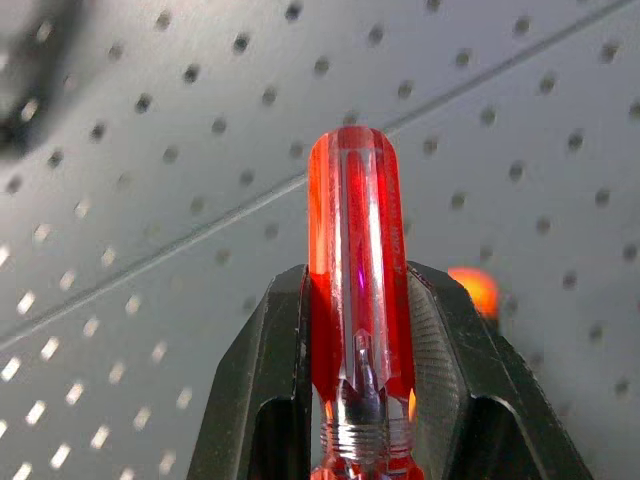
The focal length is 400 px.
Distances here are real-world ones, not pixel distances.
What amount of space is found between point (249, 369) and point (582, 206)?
170 millimetres

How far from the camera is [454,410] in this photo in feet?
0.207

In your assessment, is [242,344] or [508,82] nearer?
[242,344]

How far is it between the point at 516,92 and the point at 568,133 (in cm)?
2.9

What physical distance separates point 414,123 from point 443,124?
0.50 inches

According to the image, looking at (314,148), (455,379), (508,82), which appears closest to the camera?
(455,379)

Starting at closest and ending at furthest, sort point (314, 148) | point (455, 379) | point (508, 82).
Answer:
point (455, 379)
point (314, 148)
point (508, 82)

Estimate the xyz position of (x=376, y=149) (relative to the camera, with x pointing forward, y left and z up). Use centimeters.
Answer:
(10.7, -1.6, 2.6)

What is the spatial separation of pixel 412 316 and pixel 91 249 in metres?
0.156

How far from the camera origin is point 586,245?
172 mm

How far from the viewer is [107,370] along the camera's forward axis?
0.179m

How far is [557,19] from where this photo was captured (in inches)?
6.47

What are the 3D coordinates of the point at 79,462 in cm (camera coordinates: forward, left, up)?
(17.9, 11.0, -10.1)

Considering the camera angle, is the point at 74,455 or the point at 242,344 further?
the point at 74,455

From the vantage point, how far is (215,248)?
7.06 inches

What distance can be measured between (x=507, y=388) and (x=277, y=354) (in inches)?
1.49

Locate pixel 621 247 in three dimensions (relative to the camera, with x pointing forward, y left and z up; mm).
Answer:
(171, -134, -1)

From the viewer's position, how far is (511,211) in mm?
174

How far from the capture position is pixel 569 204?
17.2 centimetres

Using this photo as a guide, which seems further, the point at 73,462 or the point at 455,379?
the point at 73,462

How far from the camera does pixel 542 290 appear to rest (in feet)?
0.576

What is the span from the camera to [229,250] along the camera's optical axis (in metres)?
0.179

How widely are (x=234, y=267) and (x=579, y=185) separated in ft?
0.518
